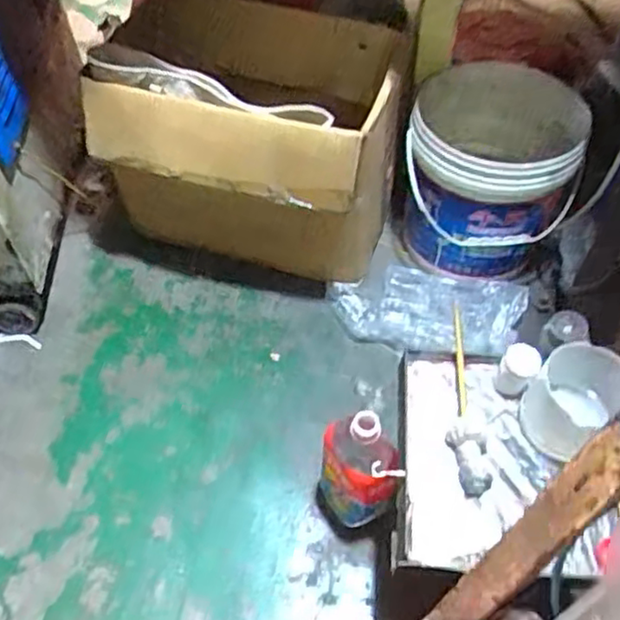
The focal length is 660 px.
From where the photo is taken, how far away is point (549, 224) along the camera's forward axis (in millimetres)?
1026

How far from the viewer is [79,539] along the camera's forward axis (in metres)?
0.887

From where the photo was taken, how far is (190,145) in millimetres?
927

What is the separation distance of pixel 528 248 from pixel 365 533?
20.72 inches

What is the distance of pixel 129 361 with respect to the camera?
3.411 ft

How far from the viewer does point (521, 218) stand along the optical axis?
1.008 m

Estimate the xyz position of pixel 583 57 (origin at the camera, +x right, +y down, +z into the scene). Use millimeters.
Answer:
(616, -569, 1484)

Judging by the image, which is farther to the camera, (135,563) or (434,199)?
(434,199)

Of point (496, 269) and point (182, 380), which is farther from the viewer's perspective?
point (496, 269)

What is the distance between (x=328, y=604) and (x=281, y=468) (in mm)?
194

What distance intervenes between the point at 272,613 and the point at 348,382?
1.170 feet

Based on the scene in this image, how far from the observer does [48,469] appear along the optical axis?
3.089 ft

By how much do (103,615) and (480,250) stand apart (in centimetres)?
75.9

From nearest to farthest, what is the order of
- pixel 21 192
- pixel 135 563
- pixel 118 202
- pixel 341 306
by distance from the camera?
pixel 135 563
pixel 21 192
pixel 341 306
pixel 118 202

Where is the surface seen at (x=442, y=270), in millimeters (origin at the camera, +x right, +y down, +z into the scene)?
(230, -68, 1137)

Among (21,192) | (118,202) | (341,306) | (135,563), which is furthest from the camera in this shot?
(118,202)

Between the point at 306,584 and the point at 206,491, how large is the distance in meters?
0.187

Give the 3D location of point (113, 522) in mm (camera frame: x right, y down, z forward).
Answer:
(-269, 290, 899)

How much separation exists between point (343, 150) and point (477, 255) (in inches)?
13.56

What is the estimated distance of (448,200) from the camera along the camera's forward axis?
3.324 feet

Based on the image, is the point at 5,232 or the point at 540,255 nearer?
the point at 5,232

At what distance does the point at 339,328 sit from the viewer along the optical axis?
1.100 metres

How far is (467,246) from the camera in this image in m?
1.062
